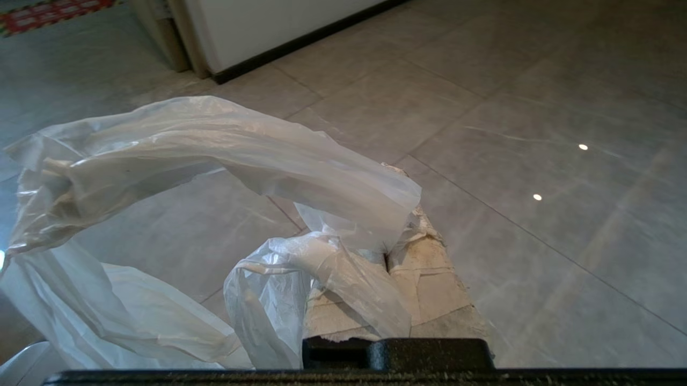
<question>What's the spatial distance between point <659, 189> and point <341, 20>, in m?</question>
<answer>1.37</answer>
<question>is point <42, 27> more distant from the lens than point <180, 243></question>
<answer>Yes</answer>
<question>What's the camera depth reading for point <666, 343>, in m?</question>
<answer>0.69</answer>
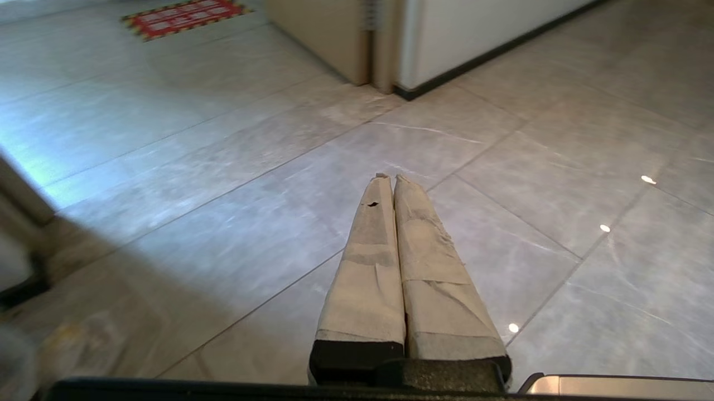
<question>What's the spatial distance between point <593, 220> and point <575, 274>, in m?</question>
<answer>0.21</answer>
<question>is point <575, 274> more distant from the lens than point <593, 172></question>
<answer>No</answer>
<question>What's the camera depth reading for point <593, 220>, in m?</question>
<answer>0.98</answer>
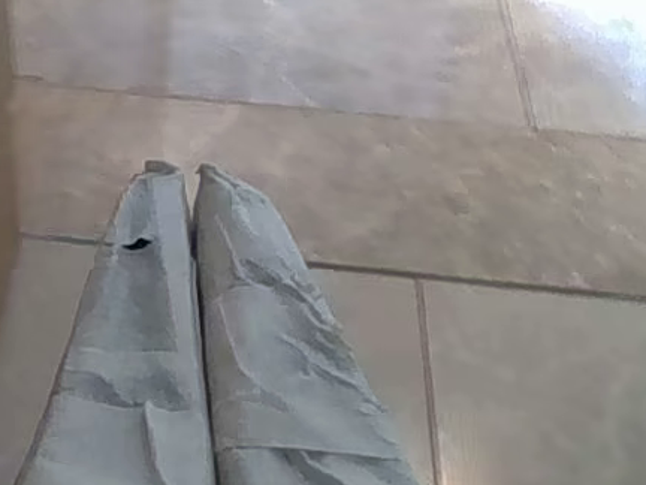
<question>What's the spatial distance between point <323, 20> and point <631, 268>, in m?</question>
<answer>0.51</answer>
<question>What's the camera depth reading for point <275, 110>, in m?</question>
<answer>1.19</answer>
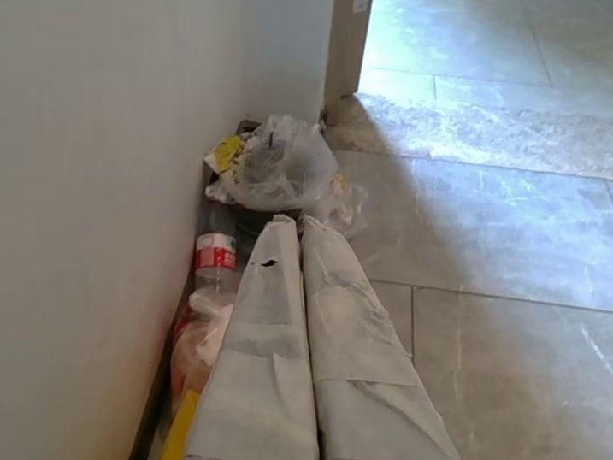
<question>What's the spatial distance between point <441, 106> and point <179, 25>, in m?</question>
<answer>0.91</answer>
<question>What's the camera depth reading for point <297, 62>, in m?</question>
<answer>1.15</answer>
